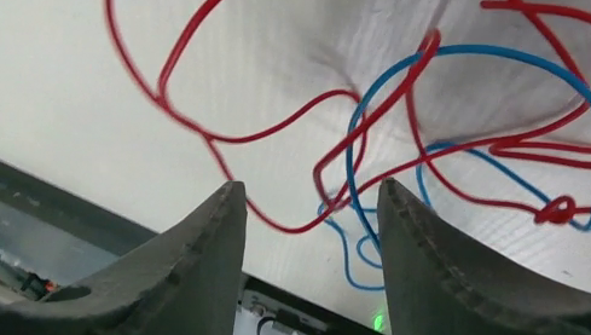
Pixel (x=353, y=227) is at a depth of 0.238 m.
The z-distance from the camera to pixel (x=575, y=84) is 0.121 m.
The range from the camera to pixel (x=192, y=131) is 0.221 m.
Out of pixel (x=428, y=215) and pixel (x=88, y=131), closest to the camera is pixel (x=428, y=215).
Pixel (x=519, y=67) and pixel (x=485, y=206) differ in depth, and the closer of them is pixel (x=519, y=67).
